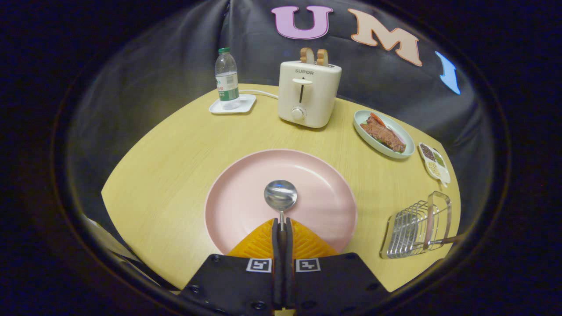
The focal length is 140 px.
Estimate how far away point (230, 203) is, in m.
0.192
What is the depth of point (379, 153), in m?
0.292
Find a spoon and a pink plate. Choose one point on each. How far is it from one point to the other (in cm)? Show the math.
Spoon: pixel (279, 192), depth ~ 19.2 cm
Pink plate: pixel (239, 211), depth ~ 18.7 cm
Offset in the image plane ~ 6.7 cm
Depth offset = 19.2 - 18.7 = 0.5 cm
Total distance = sqrt(offset in the image plane**2 + depth offset**2) = sqrt(6.7**2 + 0.5**2) = 6.7 cm
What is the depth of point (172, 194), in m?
0.199
